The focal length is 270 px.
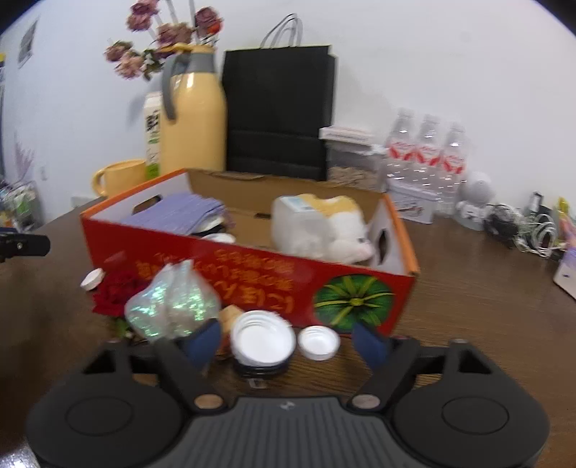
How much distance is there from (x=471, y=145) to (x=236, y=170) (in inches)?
22.10

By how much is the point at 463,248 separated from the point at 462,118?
1.074 ft

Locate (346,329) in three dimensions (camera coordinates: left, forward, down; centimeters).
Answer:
(-4.7, 20.8, 5.6)

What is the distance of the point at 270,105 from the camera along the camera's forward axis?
0.493 meters

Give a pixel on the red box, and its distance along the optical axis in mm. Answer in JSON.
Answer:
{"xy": [252, 273], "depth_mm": 199}

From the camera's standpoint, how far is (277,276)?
0.195 m

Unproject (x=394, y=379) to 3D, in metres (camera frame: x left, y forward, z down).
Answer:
(-0.029, 0.066, 0.033)

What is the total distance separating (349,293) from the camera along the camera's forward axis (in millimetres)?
189

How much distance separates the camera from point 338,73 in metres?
0.505

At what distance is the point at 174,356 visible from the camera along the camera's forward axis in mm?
75

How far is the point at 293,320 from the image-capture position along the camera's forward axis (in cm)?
21.5

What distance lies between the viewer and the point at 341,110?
0.550 meters

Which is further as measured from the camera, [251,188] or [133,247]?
[251,188]

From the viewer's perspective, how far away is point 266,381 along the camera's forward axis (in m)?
0.170

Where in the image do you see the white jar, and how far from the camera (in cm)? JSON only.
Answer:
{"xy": [262, 341], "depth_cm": 16.7}

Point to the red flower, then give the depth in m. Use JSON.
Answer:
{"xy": [114, 291], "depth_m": 0.188}

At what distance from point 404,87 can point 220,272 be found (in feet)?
1.898

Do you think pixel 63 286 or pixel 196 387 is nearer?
pixel 196 387

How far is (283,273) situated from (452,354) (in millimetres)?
134

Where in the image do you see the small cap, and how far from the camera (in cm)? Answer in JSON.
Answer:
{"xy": [318, 342], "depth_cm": 19.5}

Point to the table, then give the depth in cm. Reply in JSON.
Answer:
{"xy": [467, 305], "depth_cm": 25.9}

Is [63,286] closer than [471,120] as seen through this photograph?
Yes

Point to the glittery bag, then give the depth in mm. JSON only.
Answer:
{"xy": [172, 301], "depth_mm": 155}
